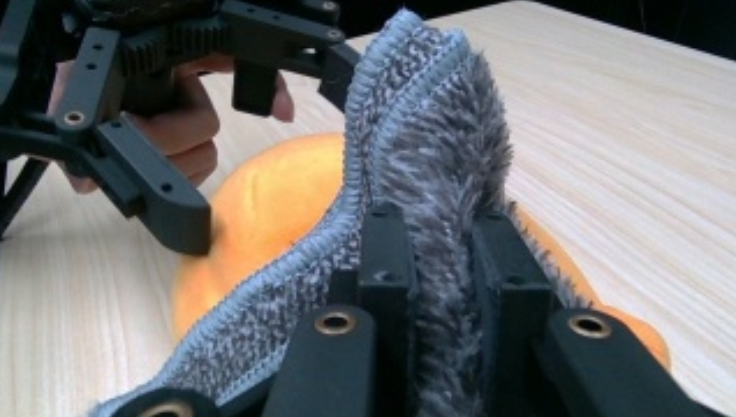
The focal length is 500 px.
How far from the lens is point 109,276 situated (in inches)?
11.10

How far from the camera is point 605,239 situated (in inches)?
10.80

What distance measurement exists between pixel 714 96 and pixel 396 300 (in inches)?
17.50

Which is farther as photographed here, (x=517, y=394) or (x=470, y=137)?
(x=470, y=137)

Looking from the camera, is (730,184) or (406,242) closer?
(406,242)

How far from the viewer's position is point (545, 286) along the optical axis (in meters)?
0.071

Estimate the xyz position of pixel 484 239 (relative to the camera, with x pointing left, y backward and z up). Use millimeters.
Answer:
(-20, -84, -5)

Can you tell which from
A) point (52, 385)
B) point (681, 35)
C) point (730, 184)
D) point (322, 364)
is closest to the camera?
point (322, 364)

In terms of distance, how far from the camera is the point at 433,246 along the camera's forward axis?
0.291 ft

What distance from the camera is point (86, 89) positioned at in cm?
15.6

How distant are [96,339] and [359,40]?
0.431 metres

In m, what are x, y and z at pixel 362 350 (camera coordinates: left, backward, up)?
(0.001, -0.062, -0.018)

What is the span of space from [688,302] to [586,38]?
0.376 m

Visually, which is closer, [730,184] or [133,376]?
[133,376]

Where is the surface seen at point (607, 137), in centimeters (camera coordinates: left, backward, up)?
(-17.5, -36.1, 5.1)

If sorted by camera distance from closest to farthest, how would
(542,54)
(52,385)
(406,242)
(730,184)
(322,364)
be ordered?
(322,364) < (406,242) < (52,385) < (730,184) < (542,54)

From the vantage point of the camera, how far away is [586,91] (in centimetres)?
42.3

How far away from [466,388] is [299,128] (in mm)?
347

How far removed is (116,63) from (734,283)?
11.34 inches

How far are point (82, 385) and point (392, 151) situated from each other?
20.6cm

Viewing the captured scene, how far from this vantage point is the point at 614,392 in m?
0.055

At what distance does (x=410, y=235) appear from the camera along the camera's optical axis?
8.9 centimetres

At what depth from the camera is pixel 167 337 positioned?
0.245 metres
